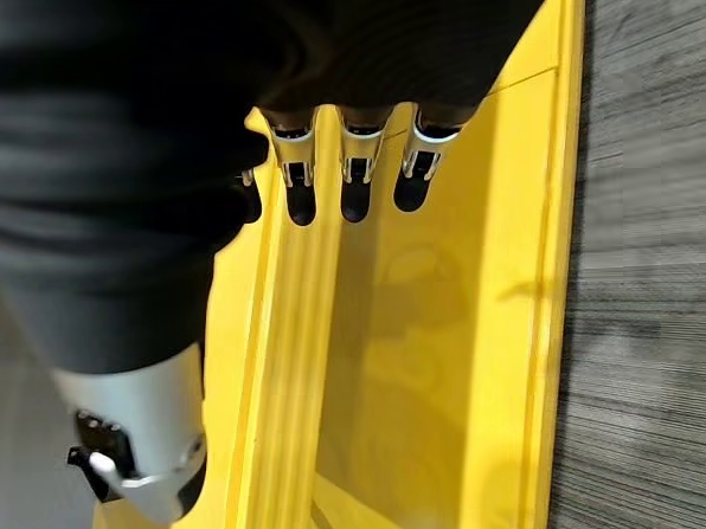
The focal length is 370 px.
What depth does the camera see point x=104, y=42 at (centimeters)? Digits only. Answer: 3.9
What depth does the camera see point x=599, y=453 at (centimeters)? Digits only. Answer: 55.6
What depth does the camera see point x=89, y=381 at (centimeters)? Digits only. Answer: 6.2
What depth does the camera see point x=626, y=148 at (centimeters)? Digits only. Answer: 57.0
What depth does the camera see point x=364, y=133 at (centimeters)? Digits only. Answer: 13.4
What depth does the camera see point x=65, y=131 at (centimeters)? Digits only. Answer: 4.2
